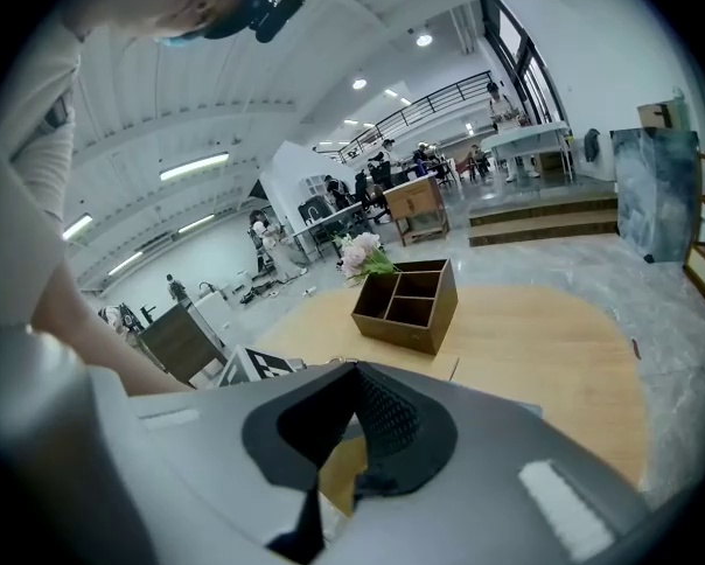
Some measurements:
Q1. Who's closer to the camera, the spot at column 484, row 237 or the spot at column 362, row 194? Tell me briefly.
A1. Should be the spot at column 484, row 237.

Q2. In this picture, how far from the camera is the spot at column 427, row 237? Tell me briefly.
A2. That's 2.11 m.

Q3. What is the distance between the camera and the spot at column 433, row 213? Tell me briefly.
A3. It's roughly 1.96 m from the lens.

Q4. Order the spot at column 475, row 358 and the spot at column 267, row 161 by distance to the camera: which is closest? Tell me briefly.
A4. The spot at column 475, row 358 is nearer.

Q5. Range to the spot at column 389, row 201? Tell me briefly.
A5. Depth: 1.95 m.

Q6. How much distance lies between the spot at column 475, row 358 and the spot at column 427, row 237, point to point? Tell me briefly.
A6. About 2.14 m, straight-line.

